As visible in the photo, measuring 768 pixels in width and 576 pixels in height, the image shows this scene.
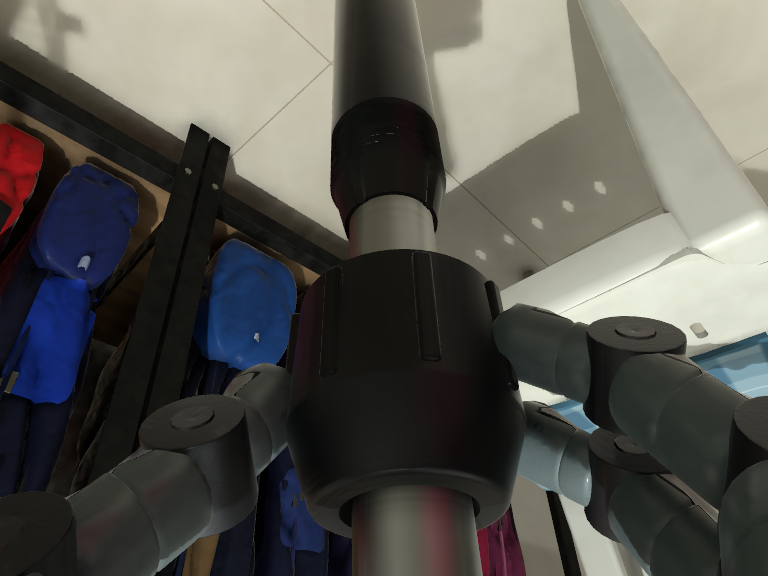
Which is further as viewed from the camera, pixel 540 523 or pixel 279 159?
pixel 540 523

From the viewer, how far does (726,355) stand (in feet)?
1.761

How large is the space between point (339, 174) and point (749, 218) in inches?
15.02

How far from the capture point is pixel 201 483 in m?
0.094

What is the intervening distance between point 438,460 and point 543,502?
1.951m

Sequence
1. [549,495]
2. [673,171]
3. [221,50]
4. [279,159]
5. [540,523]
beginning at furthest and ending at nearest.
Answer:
[540,523]
[549,495]
[279,159]
[221,50]
[673,171]

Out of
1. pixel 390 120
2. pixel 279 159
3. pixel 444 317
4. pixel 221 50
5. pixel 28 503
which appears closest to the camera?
pixel 28 503

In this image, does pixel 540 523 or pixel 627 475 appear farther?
pixel 540 523

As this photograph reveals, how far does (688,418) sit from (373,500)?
0.053 m

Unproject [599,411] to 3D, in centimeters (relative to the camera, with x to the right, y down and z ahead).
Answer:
(3.8, 2.2, 10.1)

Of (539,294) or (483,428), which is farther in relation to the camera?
(539,294)

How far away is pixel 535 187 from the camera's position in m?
0.955

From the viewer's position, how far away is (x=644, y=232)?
0.463 m

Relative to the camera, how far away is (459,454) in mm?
98

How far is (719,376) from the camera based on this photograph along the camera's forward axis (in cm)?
56.5

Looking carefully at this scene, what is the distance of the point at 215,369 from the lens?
2.347 feet

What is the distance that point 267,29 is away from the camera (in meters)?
0.732

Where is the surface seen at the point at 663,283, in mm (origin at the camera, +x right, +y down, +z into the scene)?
(223, -4, 460)

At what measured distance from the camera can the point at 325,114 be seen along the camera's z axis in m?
0.831

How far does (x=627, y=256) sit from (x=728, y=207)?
0.256 ft

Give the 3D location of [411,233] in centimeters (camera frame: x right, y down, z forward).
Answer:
(0.7, -1.3, 14.2)

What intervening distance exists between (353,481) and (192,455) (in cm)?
2.7

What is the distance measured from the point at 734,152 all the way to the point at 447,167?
0.458 m
